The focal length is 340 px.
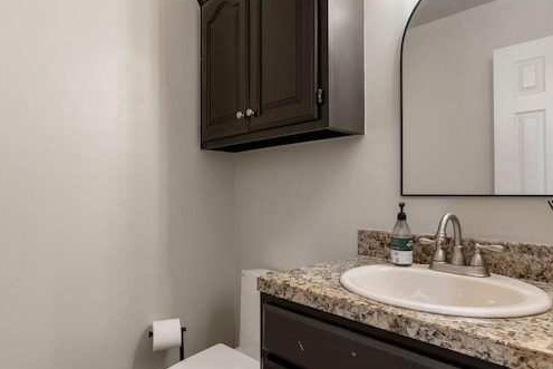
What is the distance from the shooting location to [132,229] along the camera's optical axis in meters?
1.58

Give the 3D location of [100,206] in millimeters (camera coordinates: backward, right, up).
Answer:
(-1484, -785, -100)

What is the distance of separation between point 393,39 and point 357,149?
0.43 meters

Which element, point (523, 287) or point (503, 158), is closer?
point (523, 287)

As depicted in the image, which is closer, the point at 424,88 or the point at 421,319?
the point at 421,319

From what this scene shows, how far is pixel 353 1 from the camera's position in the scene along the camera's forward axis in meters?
1.37

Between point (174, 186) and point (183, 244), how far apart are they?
1.02ft

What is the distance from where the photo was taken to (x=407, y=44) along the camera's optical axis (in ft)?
4.25

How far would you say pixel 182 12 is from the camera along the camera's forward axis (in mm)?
1802

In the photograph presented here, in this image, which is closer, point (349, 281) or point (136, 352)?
point (349, 281)

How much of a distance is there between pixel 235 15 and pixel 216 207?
99cm

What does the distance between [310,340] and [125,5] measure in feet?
5.40

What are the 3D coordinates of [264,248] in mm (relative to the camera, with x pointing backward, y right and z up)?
(-1818, -65, -342)

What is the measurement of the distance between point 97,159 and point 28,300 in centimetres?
63

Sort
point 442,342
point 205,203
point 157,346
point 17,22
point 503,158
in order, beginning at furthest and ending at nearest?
point 205,203 → point 157,346 → point 17,22 → point 503,158 → point 442,342

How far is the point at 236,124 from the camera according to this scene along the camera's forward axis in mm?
1592

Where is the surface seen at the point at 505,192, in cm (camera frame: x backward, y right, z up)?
(-108, 70, -3)

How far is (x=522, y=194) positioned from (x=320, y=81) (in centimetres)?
72

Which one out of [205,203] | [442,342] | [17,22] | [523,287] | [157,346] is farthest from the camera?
[205,203]

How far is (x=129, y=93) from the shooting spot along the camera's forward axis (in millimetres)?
1593

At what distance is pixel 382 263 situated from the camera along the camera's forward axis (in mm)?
1212

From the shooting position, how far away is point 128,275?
1561 mm

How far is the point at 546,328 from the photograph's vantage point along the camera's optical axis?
25.4 inches
